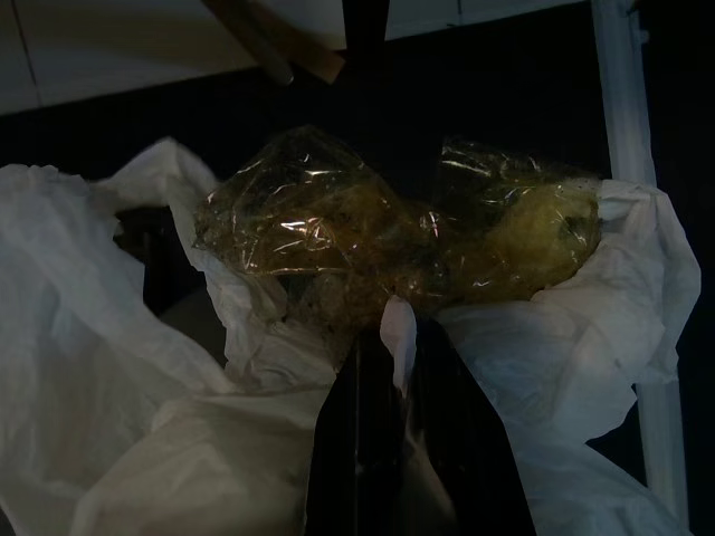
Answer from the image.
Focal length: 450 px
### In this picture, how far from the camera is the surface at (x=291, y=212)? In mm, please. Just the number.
107

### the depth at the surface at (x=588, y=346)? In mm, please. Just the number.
108

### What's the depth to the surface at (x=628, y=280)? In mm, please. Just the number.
115

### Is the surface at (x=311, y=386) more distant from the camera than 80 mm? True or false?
true

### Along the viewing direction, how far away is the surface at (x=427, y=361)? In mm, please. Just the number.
84

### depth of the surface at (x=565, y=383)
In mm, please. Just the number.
105

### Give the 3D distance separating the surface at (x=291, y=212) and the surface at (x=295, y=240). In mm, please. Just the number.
7

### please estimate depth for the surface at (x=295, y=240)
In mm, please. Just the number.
109

